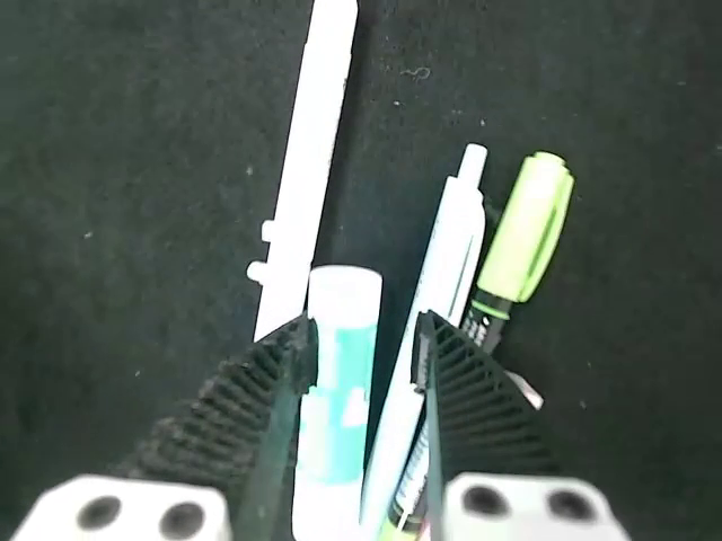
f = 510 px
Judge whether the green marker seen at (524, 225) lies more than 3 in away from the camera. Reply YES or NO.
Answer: YES
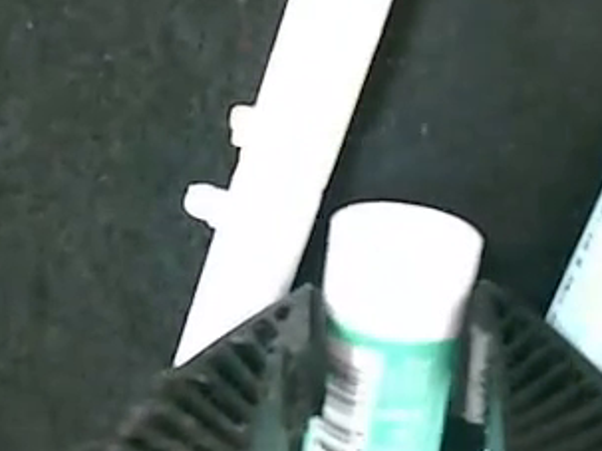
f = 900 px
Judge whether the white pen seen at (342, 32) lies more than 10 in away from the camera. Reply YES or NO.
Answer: NO
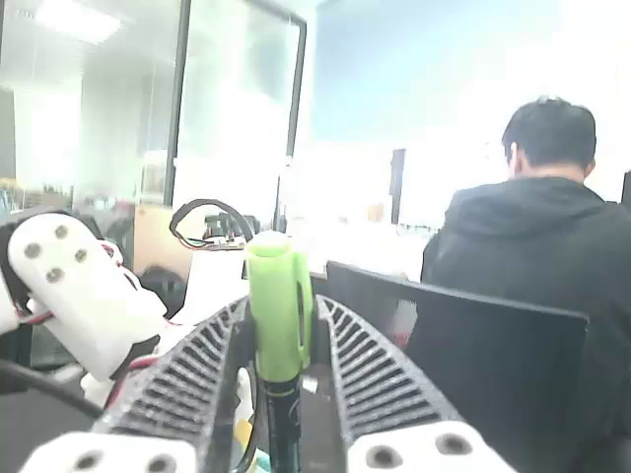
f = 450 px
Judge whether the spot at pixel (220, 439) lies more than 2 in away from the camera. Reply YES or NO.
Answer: YES
